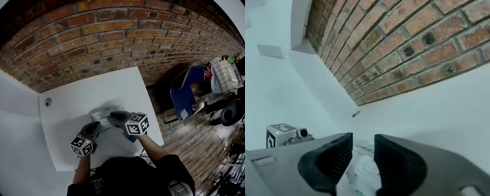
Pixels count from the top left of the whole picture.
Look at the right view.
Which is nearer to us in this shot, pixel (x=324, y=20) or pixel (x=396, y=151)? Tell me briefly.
Closer: pixel (x=396, y=151)
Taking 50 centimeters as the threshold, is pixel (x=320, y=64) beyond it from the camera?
yes
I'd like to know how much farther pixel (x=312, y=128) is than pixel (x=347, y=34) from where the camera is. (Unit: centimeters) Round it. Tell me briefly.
Roughly 17 centimeters farther from the camera.
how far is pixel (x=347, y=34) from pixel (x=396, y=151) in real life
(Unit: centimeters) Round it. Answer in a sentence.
It's about 46 centimeters.
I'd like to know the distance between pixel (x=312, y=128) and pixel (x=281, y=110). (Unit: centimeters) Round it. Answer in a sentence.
It's about 25 centimeters.
